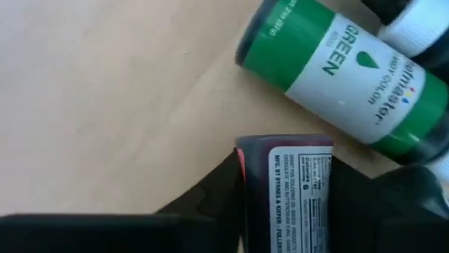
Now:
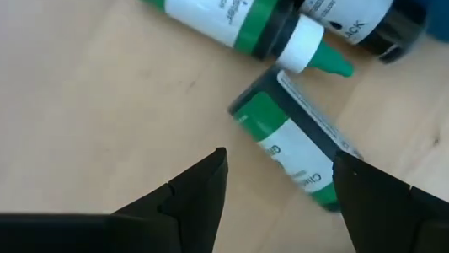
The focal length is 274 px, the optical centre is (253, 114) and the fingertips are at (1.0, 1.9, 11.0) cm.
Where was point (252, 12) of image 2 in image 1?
[413, 113]
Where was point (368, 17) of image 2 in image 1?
out of view
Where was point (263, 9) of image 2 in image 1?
[429, 111]
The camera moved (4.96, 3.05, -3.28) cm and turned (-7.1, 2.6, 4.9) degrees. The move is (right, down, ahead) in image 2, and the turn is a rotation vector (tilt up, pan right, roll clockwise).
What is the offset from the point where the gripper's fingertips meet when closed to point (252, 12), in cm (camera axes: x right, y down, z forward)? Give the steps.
In image 1: (413, 113)
Lens distortion: small
With the camera's turn undone = (413, 113) rotated by (7.1, -2.6, -4.9) degrees = (396, 66)
Disparity in x = 396 - 252 = 144 px
Pixels from centre = 396 - 253 = 143 px
Depth = (focal length * move right - pixels from centre * move ahead) / disparity = (274 * 4.96 - 143 * (-3.28)) / 144 = (1359.04 - (-469.04)) / 144 = 1828.08 / 144 = 12.7 cm
Right of the camera = (x - centre x) * depth / focal length = (252 - 253) * 12.7 / 274 = 0.0 cm
Down from the camera = (y - centre y) * depth / focal length = (12 - 114) * 12.7 / 274 = -4.7 cm
From the fingertips = (right, down, depth) - fingertips = (0.0, -4.7, 12.7) - (1.0, 1.9, 11.0) = (-1.0, -6.6, 1.7) cm
Between the fingers? no
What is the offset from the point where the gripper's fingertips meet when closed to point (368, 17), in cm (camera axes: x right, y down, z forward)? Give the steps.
In image 1: out of view, so can't triangulate
Depth ~ 13.8 cm
Right of the camera = (x - centre x) * depth / focal length = (368 - 253) * 13.8 / 274 = 5.8 cm
Down from the camera = (y - centre y) * depth / focal length = (17 - 114) * 13.8 / 274 = -4.9 cm
From the fingertips = (right, down, depth) - fingertips = (5.8, -4.9, 13.8) - (1.0, 1.9, 11.0) = (4.8, -6.8, 2.8) cm
Between the fingers? no
